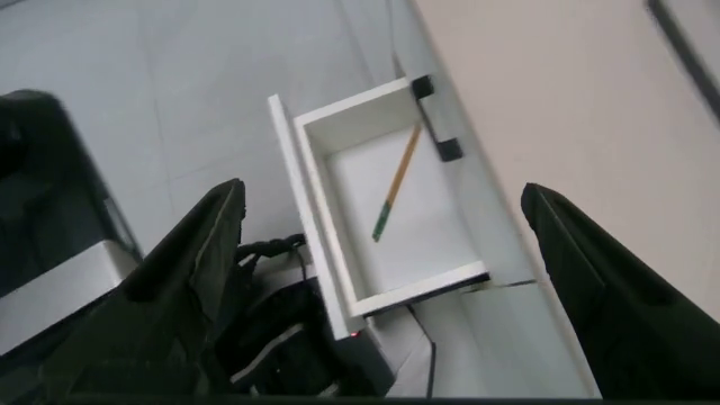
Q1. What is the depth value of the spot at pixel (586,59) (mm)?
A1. 267 millimetres

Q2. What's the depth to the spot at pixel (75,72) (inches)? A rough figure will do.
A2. 52 inches

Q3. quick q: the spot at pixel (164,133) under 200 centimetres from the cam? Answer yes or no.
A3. yes

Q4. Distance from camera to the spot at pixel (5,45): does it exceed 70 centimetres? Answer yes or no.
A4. yes

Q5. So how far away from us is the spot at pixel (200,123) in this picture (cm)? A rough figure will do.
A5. 116 centimetres

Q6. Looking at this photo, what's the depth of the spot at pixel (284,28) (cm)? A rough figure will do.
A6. 115 centimetres

